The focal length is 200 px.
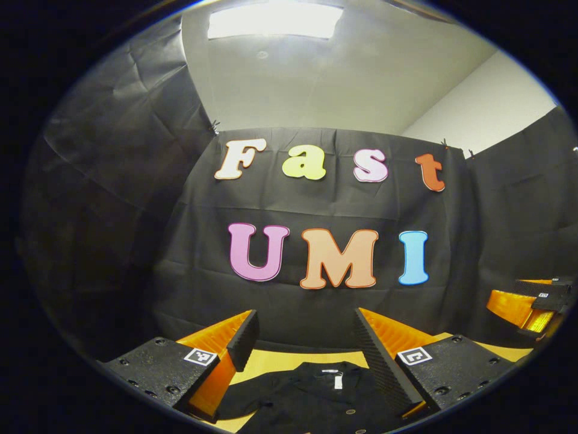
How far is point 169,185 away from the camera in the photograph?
2.649 feet

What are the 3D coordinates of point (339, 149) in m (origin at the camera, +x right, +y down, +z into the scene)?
(0.268, -0.420, 0.958)

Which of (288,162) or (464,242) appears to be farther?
(288,162)

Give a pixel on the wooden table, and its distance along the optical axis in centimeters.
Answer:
(277, 361), 47.4 centimeters

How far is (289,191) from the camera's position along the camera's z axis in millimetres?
908

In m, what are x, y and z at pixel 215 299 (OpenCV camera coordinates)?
(-0.351, 0.433, 0.766)

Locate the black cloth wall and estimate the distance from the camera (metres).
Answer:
(320,205), 0.854 metres

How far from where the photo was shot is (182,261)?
831 mm

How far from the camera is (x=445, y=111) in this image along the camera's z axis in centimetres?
125.5

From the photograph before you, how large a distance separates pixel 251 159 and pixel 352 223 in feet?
2.213

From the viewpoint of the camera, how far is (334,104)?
186.8 cm

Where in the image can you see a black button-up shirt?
(313, 398)

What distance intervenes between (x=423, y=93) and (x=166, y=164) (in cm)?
258.6

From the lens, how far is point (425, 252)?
2.262 feet

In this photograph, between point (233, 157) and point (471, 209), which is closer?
point (471, 209)

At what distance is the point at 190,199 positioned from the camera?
96.4 centimetres

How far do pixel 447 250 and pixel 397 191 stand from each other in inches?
16.30

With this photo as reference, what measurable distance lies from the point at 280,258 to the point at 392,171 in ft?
2.413

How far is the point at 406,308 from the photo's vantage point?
0.619 m

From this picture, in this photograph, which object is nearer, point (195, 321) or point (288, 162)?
point (195, 321)
